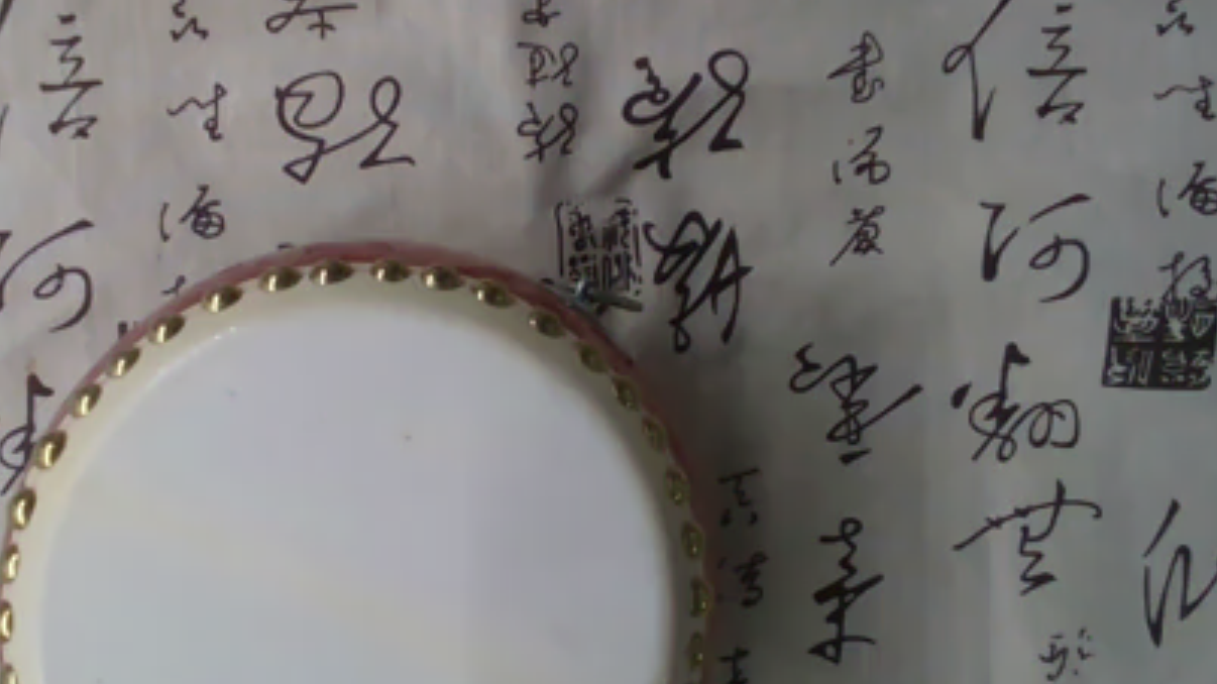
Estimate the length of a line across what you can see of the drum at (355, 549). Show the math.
Physical span ~ 15.6 cm
Opposite edges: (4, 549), (706, 549)
Span in pixels = 706 - 4 = 702 px
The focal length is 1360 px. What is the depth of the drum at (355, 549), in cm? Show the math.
Depth = focal length * physical span / span in pixels = 1360 * 15.6 / 702 = 30.2 cm
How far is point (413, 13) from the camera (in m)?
0.398
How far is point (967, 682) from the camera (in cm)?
41.4
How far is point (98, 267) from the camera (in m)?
0.404
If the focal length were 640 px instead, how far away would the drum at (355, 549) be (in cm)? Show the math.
Depth = focal length * physical span / span in pixels = 640 * 15.6 / 702 = 14.2 cm
